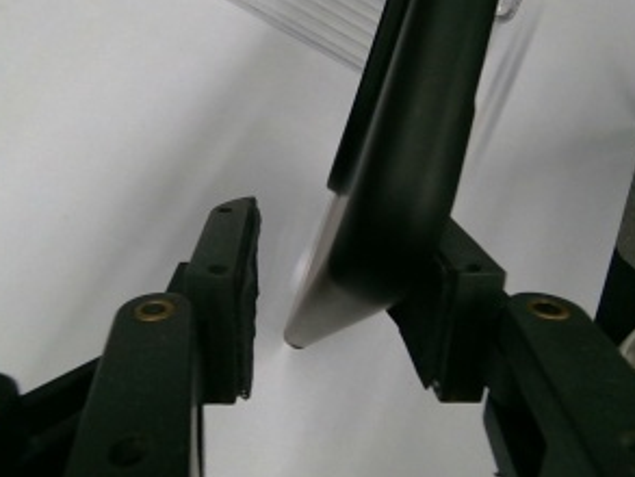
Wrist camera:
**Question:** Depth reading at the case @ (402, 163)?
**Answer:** ~7.4 cm

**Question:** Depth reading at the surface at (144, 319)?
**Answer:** ~7.3 cm

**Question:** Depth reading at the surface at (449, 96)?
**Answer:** ~7.5 cm

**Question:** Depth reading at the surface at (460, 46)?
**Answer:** ~7.5 cm

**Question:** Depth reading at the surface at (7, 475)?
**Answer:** ~5.5 cm

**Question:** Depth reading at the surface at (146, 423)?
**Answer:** ~5.4 cm

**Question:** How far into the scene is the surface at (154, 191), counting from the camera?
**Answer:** ~23.1 cm

